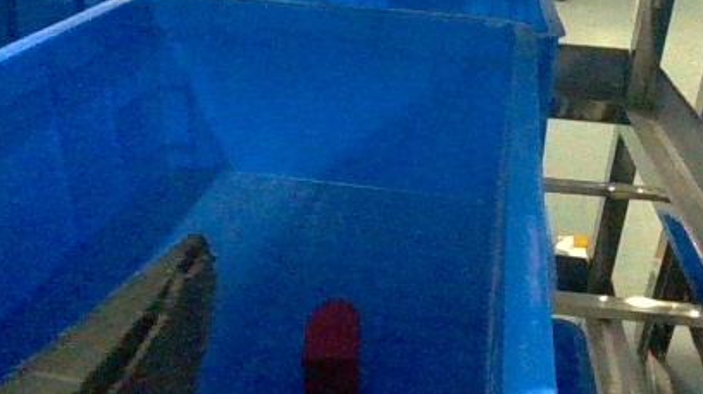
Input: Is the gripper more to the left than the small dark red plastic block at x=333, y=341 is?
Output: No
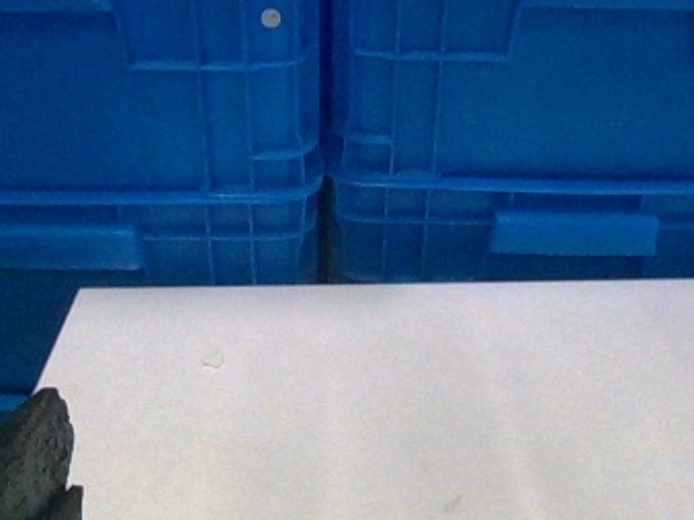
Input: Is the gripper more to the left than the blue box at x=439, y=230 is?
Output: Yes
